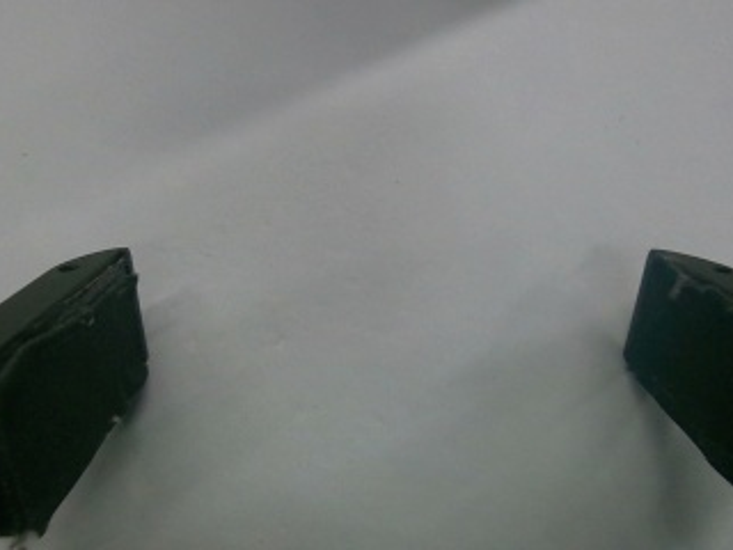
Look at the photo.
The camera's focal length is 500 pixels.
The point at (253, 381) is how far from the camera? The point at (253, 381) sits about 3.6 in away.
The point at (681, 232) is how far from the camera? The point at (681, 232) sits about 4.2 in away.
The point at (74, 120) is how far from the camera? The point at (74, 120) sits about 4.5 in away.
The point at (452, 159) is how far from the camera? The point at (452, 159) sits about 4.5 in away.
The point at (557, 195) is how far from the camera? The point at (557, 195) sits about 4.4 in away.
